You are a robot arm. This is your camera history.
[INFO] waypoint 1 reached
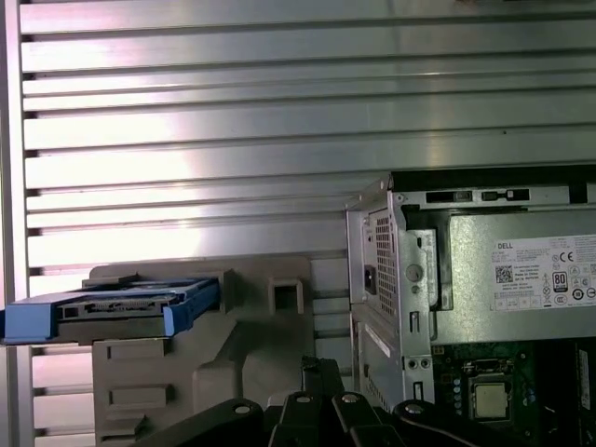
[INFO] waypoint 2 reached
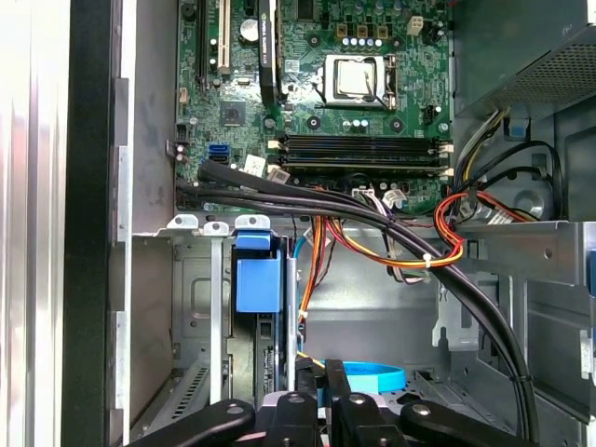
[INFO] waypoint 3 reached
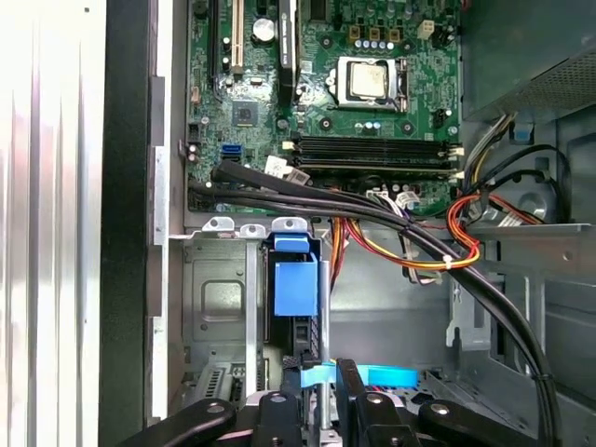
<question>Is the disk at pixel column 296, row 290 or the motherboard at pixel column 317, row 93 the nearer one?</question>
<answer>It's the disk.</answer>
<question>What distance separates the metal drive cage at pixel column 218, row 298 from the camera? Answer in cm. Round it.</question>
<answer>The depth is 32 centimeters.</answer>
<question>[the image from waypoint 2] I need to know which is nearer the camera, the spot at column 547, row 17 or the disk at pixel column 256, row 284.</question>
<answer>The disk at pixel column 256, row 284 is closest.</answer>
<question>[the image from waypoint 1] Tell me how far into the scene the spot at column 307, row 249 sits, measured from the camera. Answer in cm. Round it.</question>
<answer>Estimated at 37 centimeters.</answer>
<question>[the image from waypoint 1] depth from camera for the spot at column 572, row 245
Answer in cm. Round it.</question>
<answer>That's 22 centimeters.</answer>
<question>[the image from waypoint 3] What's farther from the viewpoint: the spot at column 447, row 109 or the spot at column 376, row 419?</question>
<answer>Farther: the spot at column 447, row 109</answer>
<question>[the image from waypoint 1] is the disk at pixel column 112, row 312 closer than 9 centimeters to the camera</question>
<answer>No.</answer>
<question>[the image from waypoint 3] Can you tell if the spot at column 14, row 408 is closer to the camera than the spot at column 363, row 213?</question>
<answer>No.</answer>
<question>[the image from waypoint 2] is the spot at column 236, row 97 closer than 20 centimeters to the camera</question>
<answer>No.</answer>
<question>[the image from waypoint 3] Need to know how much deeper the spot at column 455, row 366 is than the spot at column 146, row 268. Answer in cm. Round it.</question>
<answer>Just about 19 centimeters.</answer>
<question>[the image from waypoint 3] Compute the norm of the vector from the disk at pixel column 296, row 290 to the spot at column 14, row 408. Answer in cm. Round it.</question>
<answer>About 30 centimeters, straight-line.</answer>
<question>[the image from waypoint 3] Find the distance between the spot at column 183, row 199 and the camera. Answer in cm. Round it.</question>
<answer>Roughly 31 centimeters from the viewpoint.</answer>
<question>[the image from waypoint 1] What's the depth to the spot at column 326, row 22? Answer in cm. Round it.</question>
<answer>The depth is 38 centimeters.</answer>
